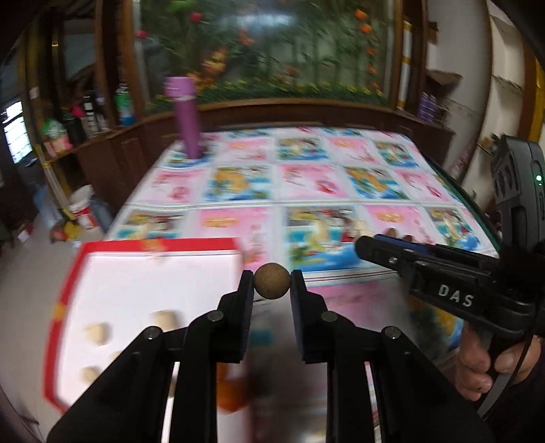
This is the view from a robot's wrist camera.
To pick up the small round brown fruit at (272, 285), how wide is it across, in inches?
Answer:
approximately 0.8 inches
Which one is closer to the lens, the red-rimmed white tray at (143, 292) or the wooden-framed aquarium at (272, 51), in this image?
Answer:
the red-rimmed white tray
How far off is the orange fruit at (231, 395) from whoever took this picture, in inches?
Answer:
approximately 5.0 inches
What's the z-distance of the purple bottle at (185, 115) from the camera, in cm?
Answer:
approximately 42.5 centimetres
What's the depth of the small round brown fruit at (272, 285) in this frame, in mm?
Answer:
approximately 107 millimetres
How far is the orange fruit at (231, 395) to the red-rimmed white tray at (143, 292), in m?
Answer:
approximately 0.169 metres
